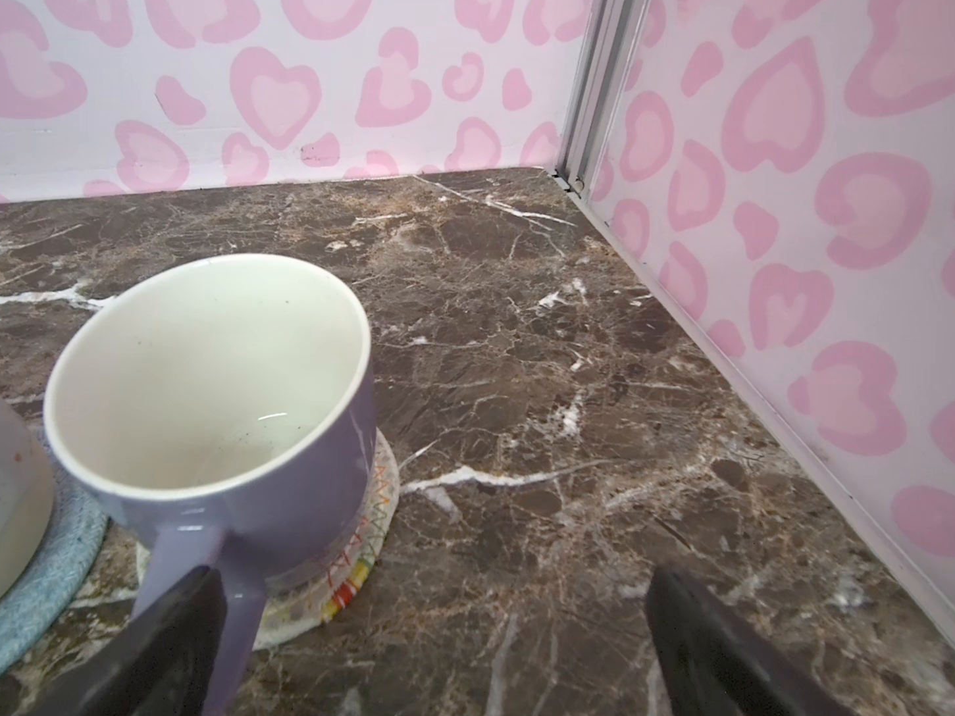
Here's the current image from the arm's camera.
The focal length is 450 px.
**Is the separation between the lavender mug @ (210, 404) and the tool tip below 90 mm? Yes or no?**
no

